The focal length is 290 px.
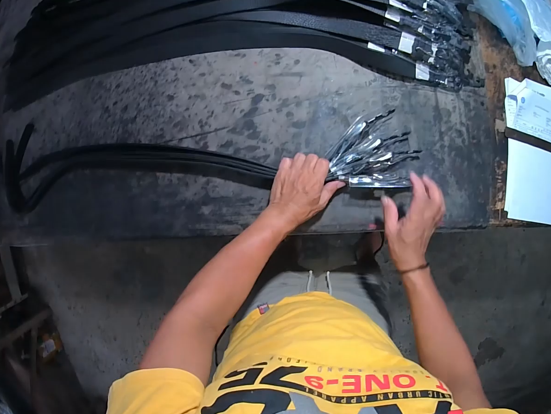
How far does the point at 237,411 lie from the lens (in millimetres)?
178

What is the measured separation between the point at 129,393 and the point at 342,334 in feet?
0.809

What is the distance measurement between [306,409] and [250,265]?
23.5cm

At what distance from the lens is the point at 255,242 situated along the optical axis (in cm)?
41.2

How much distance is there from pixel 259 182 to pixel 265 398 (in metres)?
0.400

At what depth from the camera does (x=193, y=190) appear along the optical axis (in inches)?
21.81

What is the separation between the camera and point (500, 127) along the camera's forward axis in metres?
0.444

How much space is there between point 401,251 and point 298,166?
213mm

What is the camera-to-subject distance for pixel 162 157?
0.559m

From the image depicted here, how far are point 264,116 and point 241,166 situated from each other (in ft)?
0.343

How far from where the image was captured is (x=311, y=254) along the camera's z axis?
1320mm

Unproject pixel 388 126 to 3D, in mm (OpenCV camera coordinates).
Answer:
(206, -152, 483)

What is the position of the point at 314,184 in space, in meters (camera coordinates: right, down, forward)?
(0.063, -0.036, 0.451)

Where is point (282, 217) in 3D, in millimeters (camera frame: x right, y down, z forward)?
(12, 17, 449)

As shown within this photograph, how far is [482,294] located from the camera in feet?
4.143

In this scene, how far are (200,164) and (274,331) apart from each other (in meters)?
0.345

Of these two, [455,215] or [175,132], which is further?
[175,132]

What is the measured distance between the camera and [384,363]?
0.835 ft

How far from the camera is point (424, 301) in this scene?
372mm
